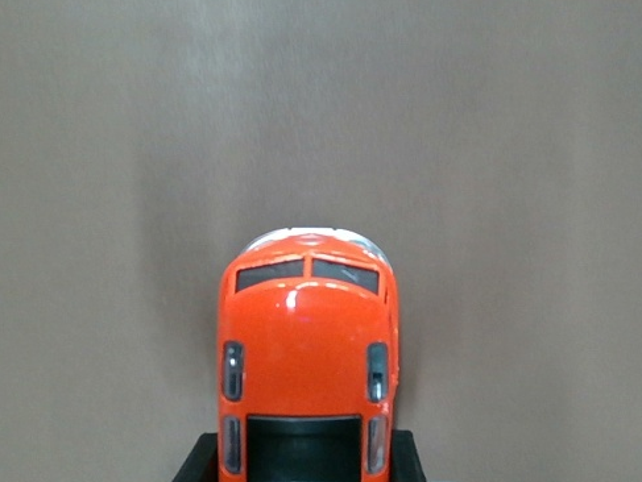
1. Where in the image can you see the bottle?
I can't see the bottle here.
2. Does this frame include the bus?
Yes
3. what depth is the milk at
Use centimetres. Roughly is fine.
I don't see any milk in this image.
